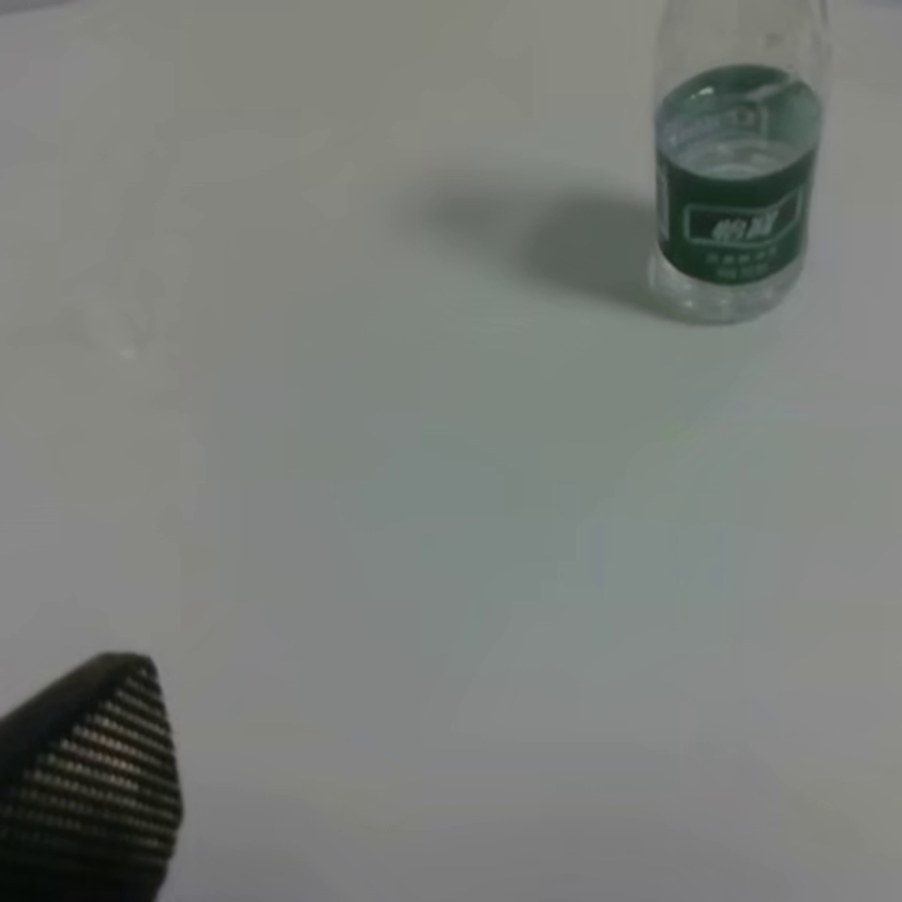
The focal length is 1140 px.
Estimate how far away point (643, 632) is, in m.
0.37
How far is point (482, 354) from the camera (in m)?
0.46
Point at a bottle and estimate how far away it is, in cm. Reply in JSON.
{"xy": [737, 188], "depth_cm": 39.3}
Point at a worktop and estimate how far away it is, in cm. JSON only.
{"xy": [316, 470], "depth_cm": 43.6}
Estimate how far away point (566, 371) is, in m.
0.45
